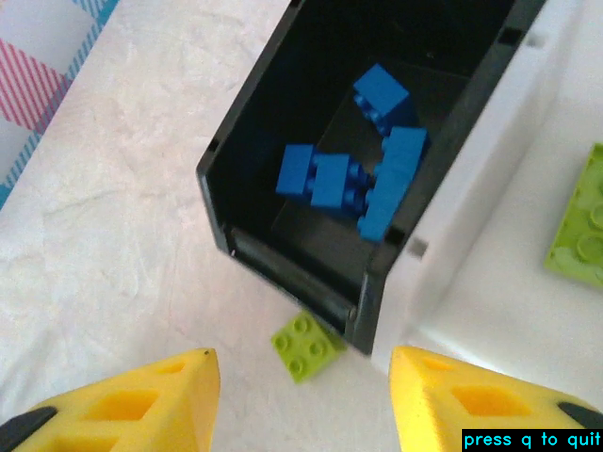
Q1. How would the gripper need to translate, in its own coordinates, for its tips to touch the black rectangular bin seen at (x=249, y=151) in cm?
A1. Left 3.0 cm, up 1.7 cm, forward 14.4 cm.

